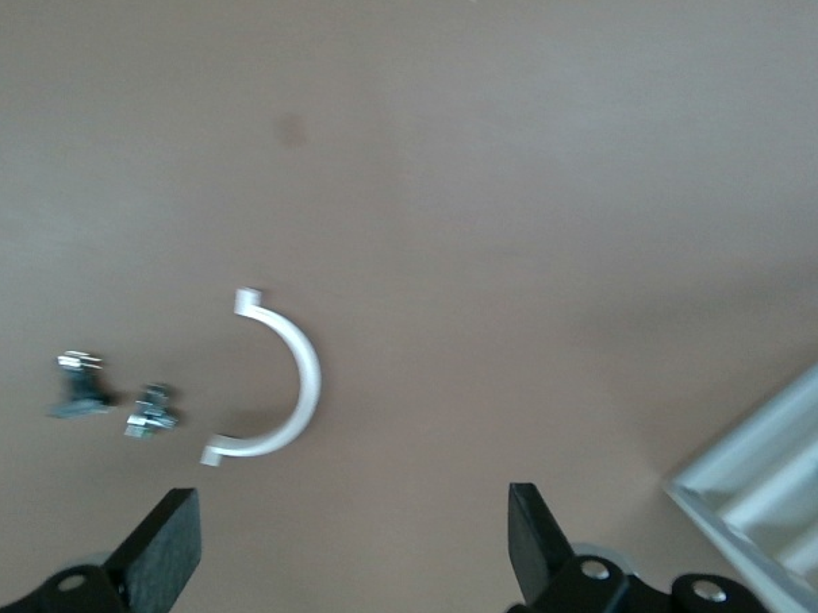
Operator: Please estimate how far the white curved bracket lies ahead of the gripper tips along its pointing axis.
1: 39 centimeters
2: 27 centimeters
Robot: 1
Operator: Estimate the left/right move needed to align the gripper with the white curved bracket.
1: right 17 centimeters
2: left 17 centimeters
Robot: 2
